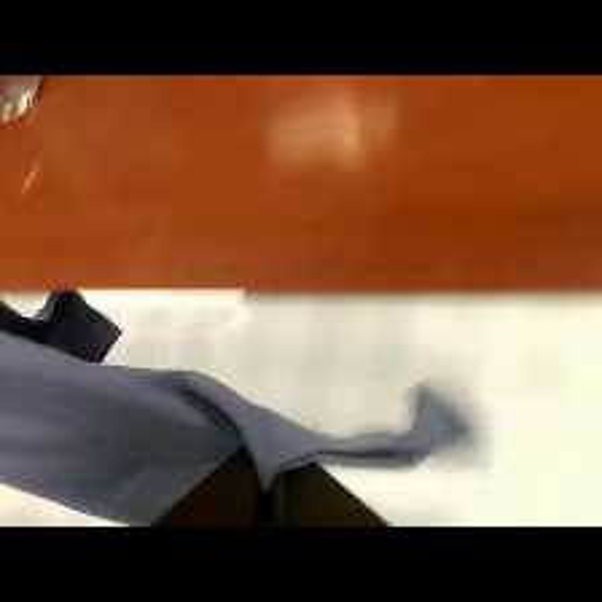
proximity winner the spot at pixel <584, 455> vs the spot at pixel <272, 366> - The spot at pixel <584, 455>.
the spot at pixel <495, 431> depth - 23.7in.
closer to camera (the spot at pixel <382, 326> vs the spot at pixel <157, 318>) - The spot at pixel <382, 326>.
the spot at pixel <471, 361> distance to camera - 25.0in.
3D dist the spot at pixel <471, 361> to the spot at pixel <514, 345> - 1.8in.
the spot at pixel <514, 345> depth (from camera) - 24.7in.
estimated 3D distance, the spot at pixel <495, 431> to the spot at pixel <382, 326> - 6.4in.
